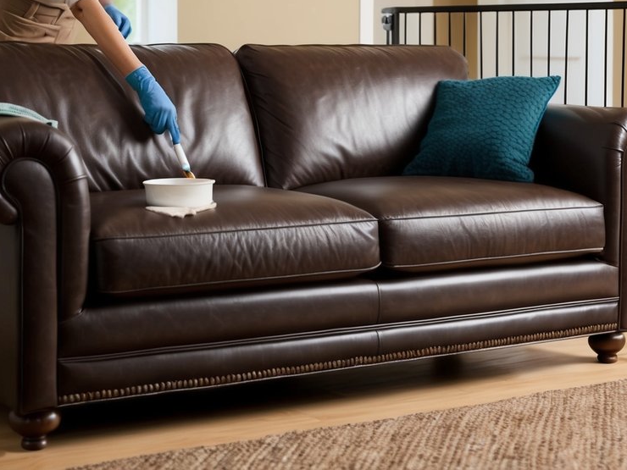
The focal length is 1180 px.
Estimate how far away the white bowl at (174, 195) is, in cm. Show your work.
Opposite edges: (145, 192), (213, 192)
Actual size ≈ 14.7 cm
Apparent size = 213 - 145 = 68 px
Distance from the camera = focal length · actual size / apparent size = 1180 · 14.7 / 68 = 255.1 cm
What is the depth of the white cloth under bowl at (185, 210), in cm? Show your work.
Opposite edges: (146, 209), (216, 205)
Actual size ≈ 15.2 cm
Apparent size = √((216 - 146)² + (209 - 205)²) = 70 px
Distance from the camera = focal length · actual size / apparent size = 1180 · 15.2 / 70 = 256.2 cm
